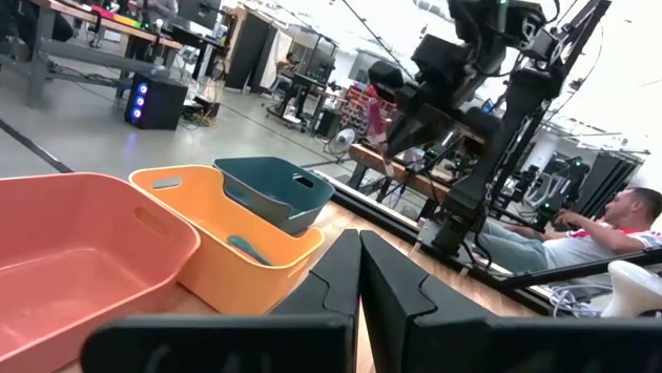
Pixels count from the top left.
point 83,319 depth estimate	8.4 inches
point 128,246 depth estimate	13.1 inches
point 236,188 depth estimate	18.4 inches
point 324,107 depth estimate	197.4 inches
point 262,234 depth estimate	17.7 inches
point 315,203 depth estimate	24.6 inches
